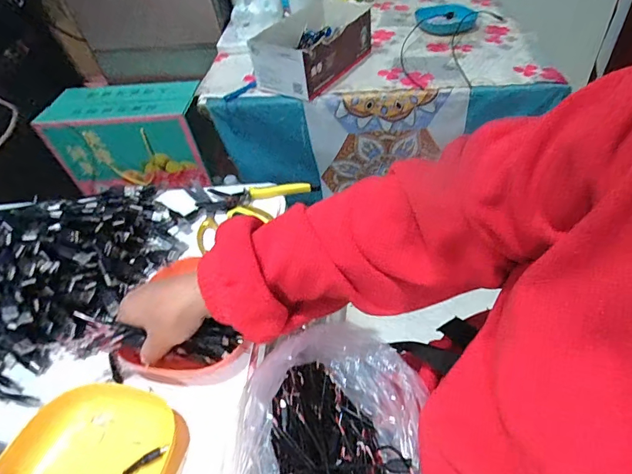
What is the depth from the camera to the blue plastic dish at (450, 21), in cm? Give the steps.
Edges: (415, 20), (478, 13)
Actual span parallel to the image plane ≈ 16.0 cm
Apparent span = √((478 - 415)² + (20 - 13)²) = 63 px
Focal length ≈ 400 px
Distance from the camera = focal length · actual span / apparent span = 400 · 16.0 / 63 = 101.6 cm
